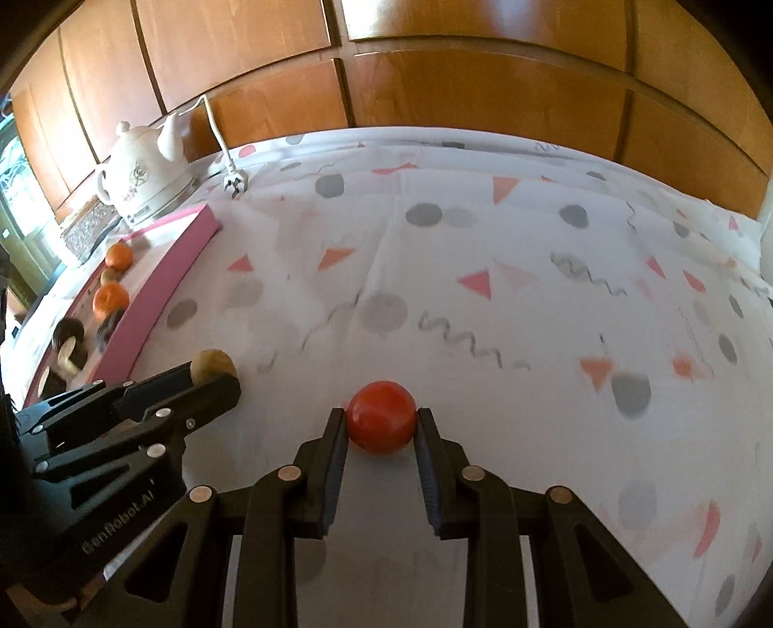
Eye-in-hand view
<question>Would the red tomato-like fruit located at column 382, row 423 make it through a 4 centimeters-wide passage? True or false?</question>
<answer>true</answer>
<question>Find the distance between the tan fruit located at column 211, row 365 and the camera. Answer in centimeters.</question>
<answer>It's about 13.4 centimeters away.</answer>
